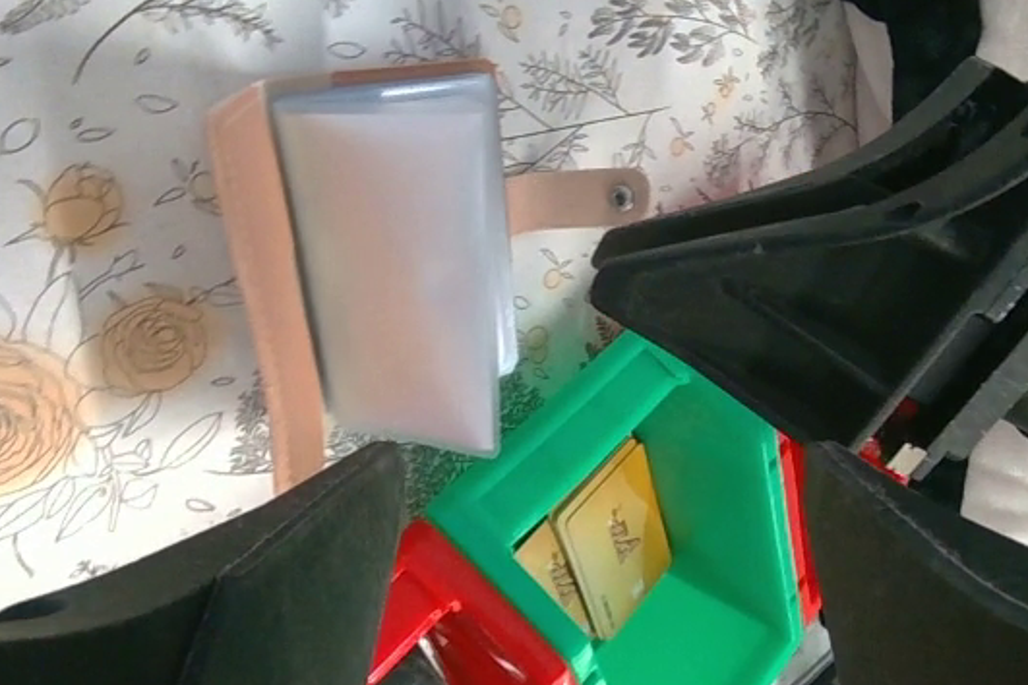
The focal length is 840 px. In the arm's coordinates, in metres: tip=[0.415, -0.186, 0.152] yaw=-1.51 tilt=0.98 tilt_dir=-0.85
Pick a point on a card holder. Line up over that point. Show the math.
Card holder: pixel (376, 209)
Going straight down, the gripper lands at: (274, 318)
Gap right in the image ≈ 0.025 m
Gap up in the image ≈ 0.027 m
Image right, in the arm's axes = (cos(yaw), sin(yaw)) = (cos(-1.51), sin(-1.51)) = (0.061, -0.998)
Image up, in the arm's axes = (-sin(yaw), cos(yaw)) = (0.998, 0.061)
Move = gap right × image right + gap up × image up = 0.025 × (0.061, -0.998) + 0.027 × (0.998, 0.061) = (0.028, -0.023) m
Goal = tip + move = (0.415, -0.186) + (0.028, -0.023) = (0.443, -0.209) m
Distance to move = √(0.028² + (-0.023)²) = 0.036 m
Already lined up (within 0.02 m)? 0.036 ≥ 0.02, so no
